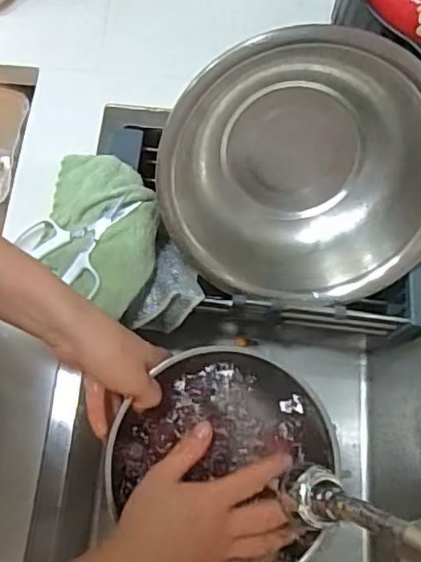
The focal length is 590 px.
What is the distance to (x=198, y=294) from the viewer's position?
0.646 meters

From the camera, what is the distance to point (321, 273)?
26.82 inches

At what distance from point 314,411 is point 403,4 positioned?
46.0 centimetres

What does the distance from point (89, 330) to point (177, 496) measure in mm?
143

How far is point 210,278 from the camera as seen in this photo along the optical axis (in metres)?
0.653

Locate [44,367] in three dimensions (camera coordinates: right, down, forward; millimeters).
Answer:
(-170, 85, 590)

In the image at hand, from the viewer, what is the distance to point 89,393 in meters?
0.487

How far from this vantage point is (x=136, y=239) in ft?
1.989

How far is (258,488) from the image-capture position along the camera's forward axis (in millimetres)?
487

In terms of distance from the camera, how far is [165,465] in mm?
476

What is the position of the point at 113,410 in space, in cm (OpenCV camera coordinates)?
(-8.2, 10.4, 49.3)

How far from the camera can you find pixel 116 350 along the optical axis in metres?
0.451

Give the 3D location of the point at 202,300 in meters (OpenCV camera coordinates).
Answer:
(-0.013, 0.018, 0.647)

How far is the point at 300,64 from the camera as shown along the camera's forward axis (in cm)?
60.0
